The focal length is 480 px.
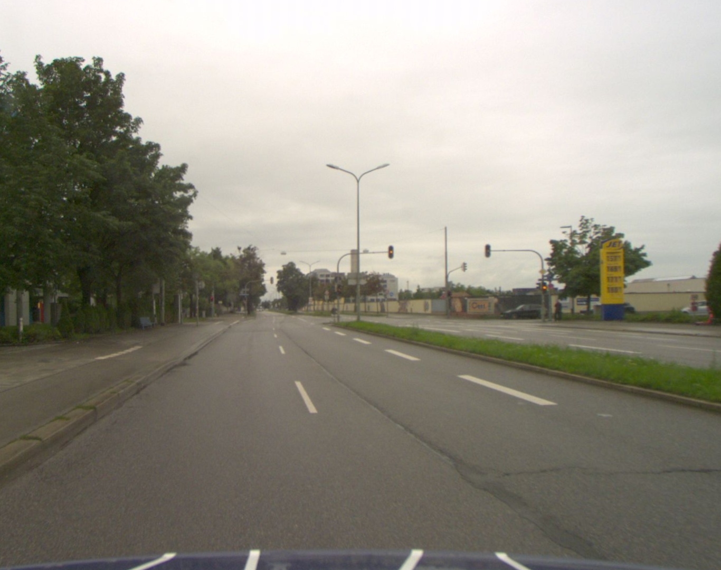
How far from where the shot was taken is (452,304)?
64615mm

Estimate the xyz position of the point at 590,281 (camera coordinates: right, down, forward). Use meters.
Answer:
(16.90, -0.16, 42.04)

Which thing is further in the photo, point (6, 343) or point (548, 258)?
point (548, 258)

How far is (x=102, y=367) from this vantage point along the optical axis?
1132cm

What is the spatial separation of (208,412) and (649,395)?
261 inches

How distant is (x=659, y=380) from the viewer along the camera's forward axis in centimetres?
848

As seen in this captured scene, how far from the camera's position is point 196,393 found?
887cm

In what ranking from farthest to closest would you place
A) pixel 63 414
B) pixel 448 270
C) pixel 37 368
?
pixel 448 270 > pixel 37 368 > pixel 63 414

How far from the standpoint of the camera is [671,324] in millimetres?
33719

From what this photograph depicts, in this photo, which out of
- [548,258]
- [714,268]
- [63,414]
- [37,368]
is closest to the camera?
[63,414]

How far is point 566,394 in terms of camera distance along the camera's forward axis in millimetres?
9243

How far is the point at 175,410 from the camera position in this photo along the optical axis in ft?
24.2

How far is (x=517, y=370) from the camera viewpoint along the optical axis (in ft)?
38.0

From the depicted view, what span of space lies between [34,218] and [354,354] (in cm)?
1216

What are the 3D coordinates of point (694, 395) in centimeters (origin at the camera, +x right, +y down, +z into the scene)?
(445, 156, 778)

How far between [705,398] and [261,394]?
655 cm

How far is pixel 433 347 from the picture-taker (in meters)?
16.6

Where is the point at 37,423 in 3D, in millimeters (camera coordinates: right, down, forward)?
(-4408, 1889, 5689)

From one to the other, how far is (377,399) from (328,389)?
1.27 metres

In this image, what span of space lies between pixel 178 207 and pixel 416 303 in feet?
189

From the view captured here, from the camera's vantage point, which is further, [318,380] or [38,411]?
[318,380]

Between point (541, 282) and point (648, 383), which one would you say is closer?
point (648, 383)

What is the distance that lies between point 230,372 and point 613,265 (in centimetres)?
3469
